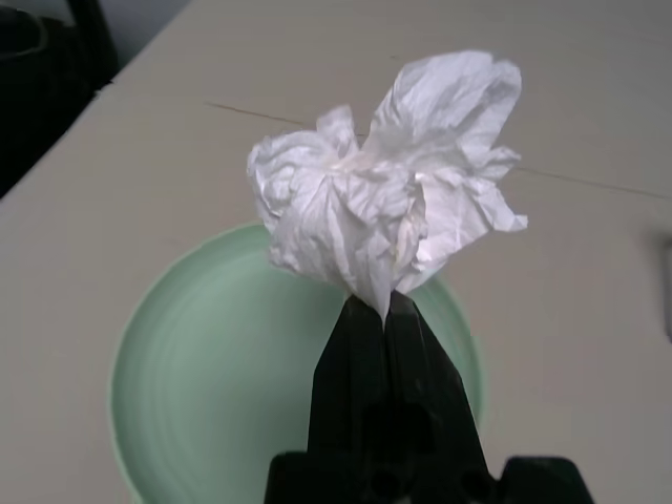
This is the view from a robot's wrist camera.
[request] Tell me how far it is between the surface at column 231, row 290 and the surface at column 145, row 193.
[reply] roughly 12.2 cm
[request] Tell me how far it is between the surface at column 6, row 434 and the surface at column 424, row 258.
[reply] roughly 23.3 cm
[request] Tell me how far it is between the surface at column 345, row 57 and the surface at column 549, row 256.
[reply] roughly 31.2 cm
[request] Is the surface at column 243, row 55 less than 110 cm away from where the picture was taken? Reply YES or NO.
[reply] YES
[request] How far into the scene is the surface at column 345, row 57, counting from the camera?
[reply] roughly 46.4 cm
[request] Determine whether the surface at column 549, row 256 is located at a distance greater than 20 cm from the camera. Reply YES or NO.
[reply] YES
